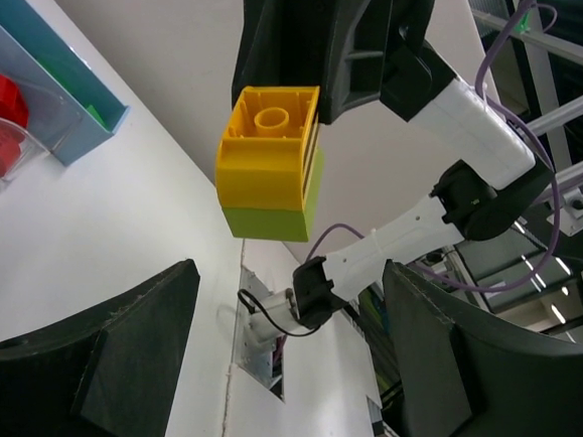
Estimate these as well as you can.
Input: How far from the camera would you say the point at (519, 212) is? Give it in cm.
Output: 46.7
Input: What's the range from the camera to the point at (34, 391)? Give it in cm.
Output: 6.3
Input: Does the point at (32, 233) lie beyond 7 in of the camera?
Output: yes
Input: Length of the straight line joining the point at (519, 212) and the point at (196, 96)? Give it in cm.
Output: 56.9
